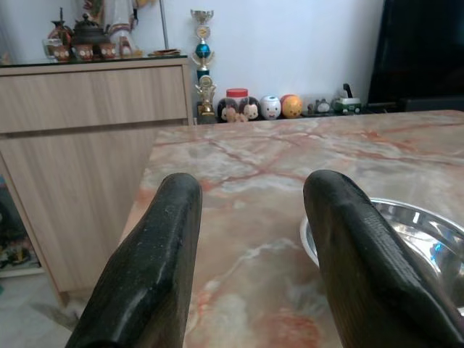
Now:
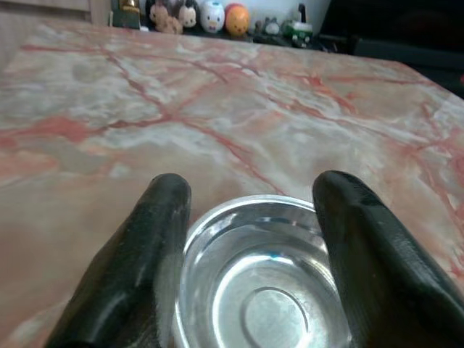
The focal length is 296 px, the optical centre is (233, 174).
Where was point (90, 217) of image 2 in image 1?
[229, 230]
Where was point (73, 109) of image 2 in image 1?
[198, 174]
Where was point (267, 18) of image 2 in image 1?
[317, 100]
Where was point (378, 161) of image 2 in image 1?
[446, 182]
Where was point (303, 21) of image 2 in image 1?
[350, 96]
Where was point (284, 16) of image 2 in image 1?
[332, 96]
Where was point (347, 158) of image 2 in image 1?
[415, 182]
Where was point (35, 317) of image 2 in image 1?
[215, 279]
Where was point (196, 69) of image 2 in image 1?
[273, 141]
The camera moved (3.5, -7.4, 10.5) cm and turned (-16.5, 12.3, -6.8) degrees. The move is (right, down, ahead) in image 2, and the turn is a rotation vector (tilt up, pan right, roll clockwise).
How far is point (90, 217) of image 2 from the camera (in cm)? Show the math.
In image 1: (229, 230)
Lens distortion: small
With the camera's turn undone = (229, 230) rotated by (16.5, -12.3, 6.8) degrees = (163, 139)
Parallax in y = 139 - 217 = -78 px
Pixels from centre = 139 - 174 = -35 px
Depth = (focal length · move down - pixels from centre · move ahead) / parallax = (296 · (-7.4) - (-35) · 10.5) / (-78) = (-2190.4 - (-367.5)) / (-78) = -1822.9 / (-78) = 23.4 cm
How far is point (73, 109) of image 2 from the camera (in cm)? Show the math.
In image 1: (198, 174)
Lens distortion: small
With the camera's turn undone = (198, 174) rotated by (16.5, -12.3, 6.8) degrees = (133, 75)
Parallax in x = 133 - 73 = 60 px
Pixels from centre = 133 - 233 = -100 px
Depth = (focal length · move right - pixels from centre · move ahead) / parallax = (296 · 3.5 - (-100) · 10.5) / 60 = (1036 - (-1050)) / 60 = 2086 / 60 = 34.8 cm
